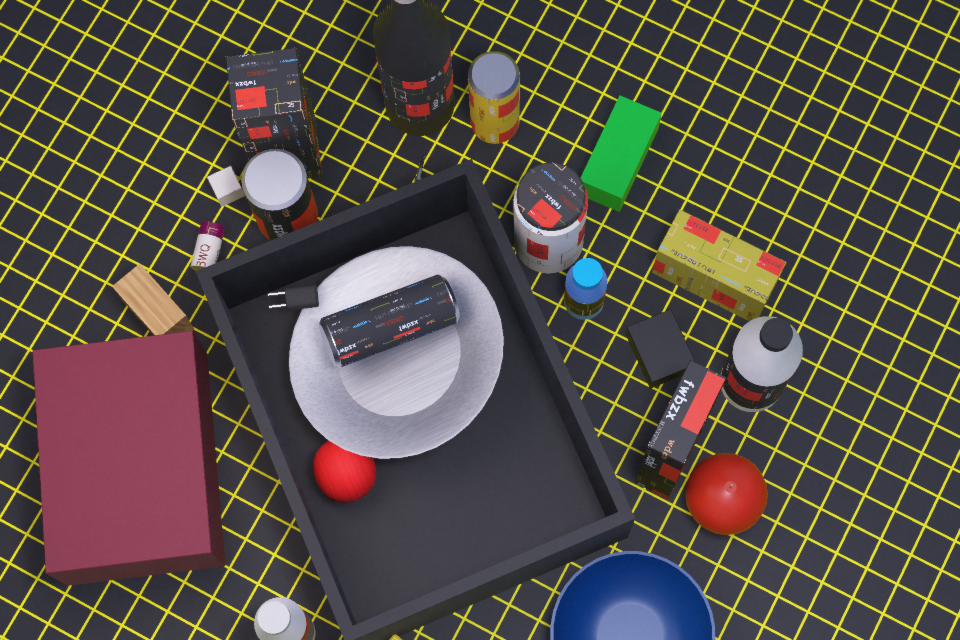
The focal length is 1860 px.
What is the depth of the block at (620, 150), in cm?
198.3
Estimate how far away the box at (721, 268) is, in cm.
187.6
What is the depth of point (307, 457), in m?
1.925
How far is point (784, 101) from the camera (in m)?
2.024
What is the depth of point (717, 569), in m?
1.890
